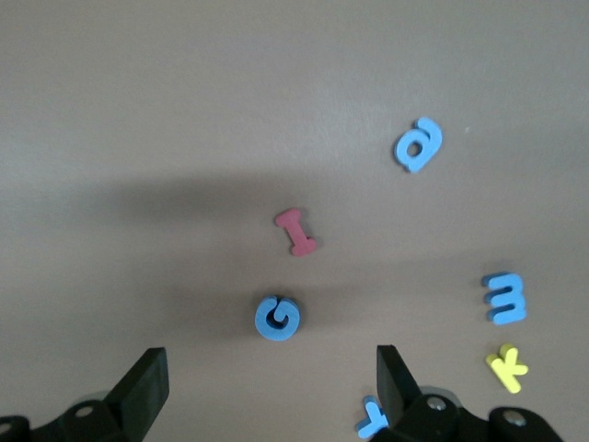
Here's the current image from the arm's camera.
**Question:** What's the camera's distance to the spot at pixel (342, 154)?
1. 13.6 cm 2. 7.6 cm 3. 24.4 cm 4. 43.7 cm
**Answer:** 3.

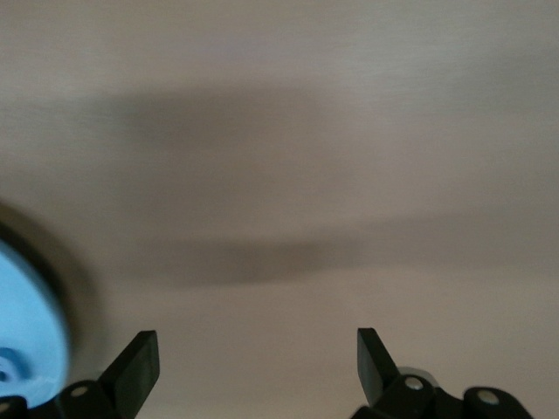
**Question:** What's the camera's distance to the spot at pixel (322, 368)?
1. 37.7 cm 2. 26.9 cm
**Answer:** 2.

